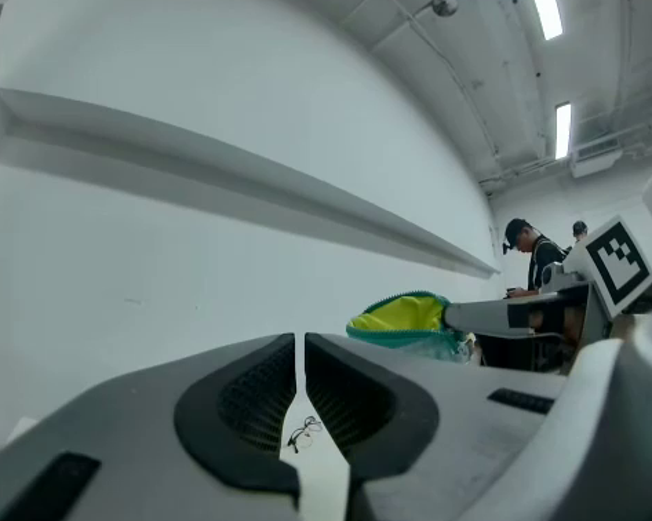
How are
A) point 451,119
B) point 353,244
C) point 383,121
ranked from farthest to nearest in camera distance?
point 451,119 > point 383,121 > point 353,244

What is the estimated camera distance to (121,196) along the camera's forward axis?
1.281ft

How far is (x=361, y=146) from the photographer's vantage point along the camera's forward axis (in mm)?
864

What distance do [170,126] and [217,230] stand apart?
32.3 cm

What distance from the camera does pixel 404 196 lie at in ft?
3.451

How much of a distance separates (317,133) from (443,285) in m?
1.555

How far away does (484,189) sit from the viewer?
138.64 inches

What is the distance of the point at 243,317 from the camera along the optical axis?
1.979 feet

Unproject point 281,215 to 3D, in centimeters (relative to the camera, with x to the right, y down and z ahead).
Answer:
(-15.9, -16.2, 73.0)

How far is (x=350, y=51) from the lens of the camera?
1043 millimetres

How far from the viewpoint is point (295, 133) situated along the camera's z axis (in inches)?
24.30

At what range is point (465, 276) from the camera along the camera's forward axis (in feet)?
7.121

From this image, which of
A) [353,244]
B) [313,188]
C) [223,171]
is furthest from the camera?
[353,244]

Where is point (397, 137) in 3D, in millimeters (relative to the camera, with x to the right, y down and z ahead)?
(469, -758, 1156)

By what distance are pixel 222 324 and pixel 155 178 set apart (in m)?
0.475

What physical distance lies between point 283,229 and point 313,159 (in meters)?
0.270

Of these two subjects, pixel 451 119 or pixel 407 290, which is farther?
pixel 451 119

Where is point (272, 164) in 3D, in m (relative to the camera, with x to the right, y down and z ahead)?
(-0.158, -0.287, 0.570)

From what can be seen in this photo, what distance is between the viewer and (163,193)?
0.469 meters

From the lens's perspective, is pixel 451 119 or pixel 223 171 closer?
pixel 223 171

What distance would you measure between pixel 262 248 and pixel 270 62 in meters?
0.736

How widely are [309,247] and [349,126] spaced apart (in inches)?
22.97
